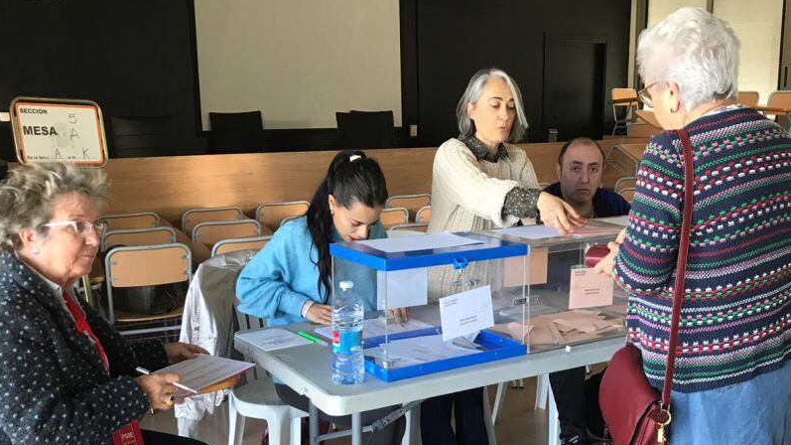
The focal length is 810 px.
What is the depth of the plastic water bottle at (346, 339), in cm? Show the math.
Edges: (347, 281), (348, 384)
True span ~ 23.5 cm
Span in the image = sqrt((348 - 347)**2 + (384 - 281)**2) = 103 px
Distance from the camera = focal length * true span / span in the image = 810 * 23.5 / 103 = 184.8 cm
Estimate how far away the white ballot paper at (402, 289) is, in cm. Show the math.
Edges: (377, 289), (428, 289)
True span ~ 12.7 cm
Span in the image = 428 - 377 = 51 px
Distance from the camera = focal length * true span / span in the image = 810 * 12.7 / 51 = 201.7 cm
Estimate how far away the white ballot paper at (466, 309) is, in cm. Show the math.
Edges: (439, 312), (493, 312)
True span ~ 12.9 cm
Span in the image = 493 - 439 = 54 px
Distance from the camera = focal length * true span / span in the image = 810 * 12.9 / 54 = 193.5 cm
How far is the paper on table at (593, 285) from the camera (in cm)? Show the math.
Edges: (569, 288), (613, 288)
True span ~ 12.0 cm
Span in the image = 613 - 569 = 44 px
Distance from the camera = focal length * true span / span in the image = 810 * 12.0 / 44 = 220.9 cm
